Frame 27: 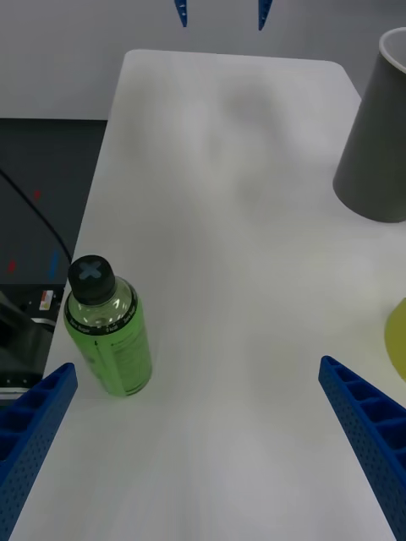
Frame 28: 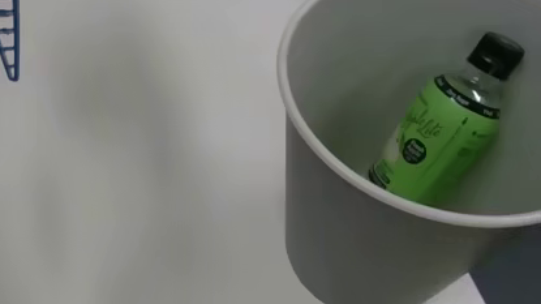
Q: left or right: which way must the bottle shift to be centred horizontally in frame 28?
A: left
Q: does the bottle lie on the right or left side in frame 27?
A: left
